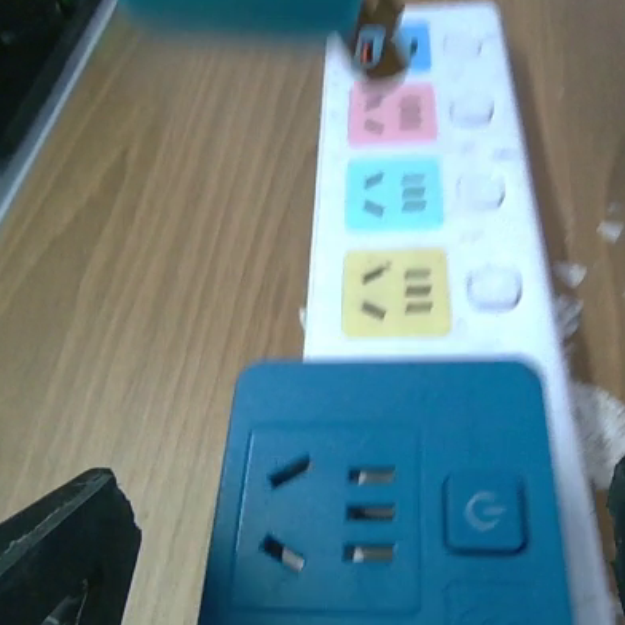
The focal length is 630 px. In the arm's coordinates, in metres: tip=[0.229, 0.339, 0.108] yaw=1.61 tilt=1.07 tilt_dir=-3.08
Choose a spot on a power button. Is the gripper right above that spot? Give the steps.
Power button: pixel (482, 499)
Where the gripper would land: (375, 518)
Offset right in the picture ≈ 0.018 m
Offset up in the picture ≈ 0.002 m
Picture right, in the arm's axes = (cos(yaw), sin(yaw)) = (cos(1.61), sin(1.61)) = (-0.039, 0.999)
Picture up, in the arm's axes = (-sin(yaw), cos(yaw)) = (-0.999, -0.039)
Move = offset right × picture right + offset up × picture up = 0.018 × (-0.039, 0.999) + 0.002 × (-0.999, -0.039) = (-0.003, 0.018) m
New position = tip + move = (0.229, 0.339) + (-0.003, 0.018) = (0.226, 0.357) m
Distance to move = √((-0.003)² + 0.018²) = 0.018 m
Lined up (within 0.02 m)? 0.018 < 0.02, so yes
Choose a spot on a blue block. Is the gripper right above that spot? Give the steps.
Blue block: pixel (351, 560)
Where the gripper would land: (375, 518)
Offset right in the picture ≈ -0.004 m
Offset up in the picture ≈ -0.007 m
Picture right, in the arm's axes = (cos(yaw), sin(yaw)) = (cos(1.61), sin(1.61)) = (-0.039, 0.999)
Picture up, in the arm's axes = (-sin(yaw), cos(yaw)) = (-0.999, -0.039)
Move = offset right × picture right + offset up × picture up = -0.004 × (-0.039, 0.999) + (-0.007) × (-0.999, -0.039) = (0.007, -0.004) m
New position = tip + move = (0.229, 0.339) + (0.007, -0.004) = (0.236, 0.335) m
Distance to move = √(0.007² + (-0.004)²) = 0.008 m
Lined up (within 0.02 m)? 0.008 < 0.02, so yes
